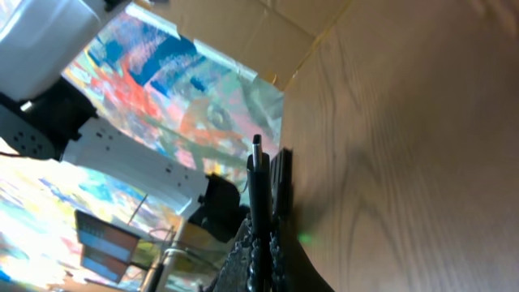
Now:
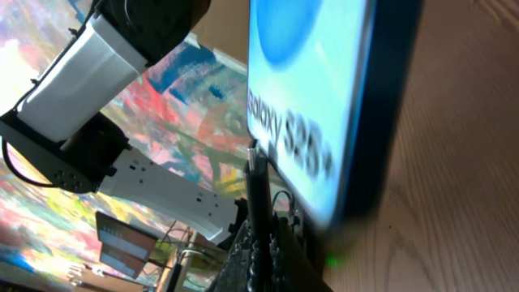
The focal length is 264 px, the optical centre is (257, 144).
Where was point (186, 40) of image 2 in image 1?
[166, 31]
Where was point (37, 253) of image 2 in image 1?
[14, 260]
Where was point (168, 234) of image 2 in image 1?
[151, 233]
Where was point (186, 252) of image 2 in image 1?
[170, 251]
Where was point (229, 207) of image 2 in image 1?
[199, 179]
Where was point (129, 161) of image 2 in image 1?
[96, 128]
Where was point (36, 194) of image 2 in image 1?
[14, 195]
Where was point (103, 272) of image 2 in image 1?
[85, 279]
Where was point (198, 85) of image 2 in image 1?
[179, 77]
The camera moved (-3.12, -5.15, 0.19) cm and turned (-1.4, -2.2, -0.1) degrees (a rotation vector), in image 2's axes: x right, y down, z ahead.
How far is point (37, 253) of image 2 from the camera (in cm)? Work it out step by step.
Same point in image 1: (14, 260)
Lens distortion: small
Without the rotation = (14, 260) rotated by (1.4, 2.2, 0.1) degrees = (34, 248)
Parallax in y = 248 - 253 = -5 px, too small to triangulate
Depth by eye ≈ 289.8 cm
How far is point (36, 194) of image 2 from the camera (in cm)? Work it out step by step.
Same point in image 1: (14, 195)
Lens distortion: small
Without the rotation = (14, 195) rotated by (1.4, 2.2, 0.1) degrees = (33, 186)
Parallax in y = 186 - 194 = -8 px, too small to triangulate
Depth by eye ≈ 187.8 cm
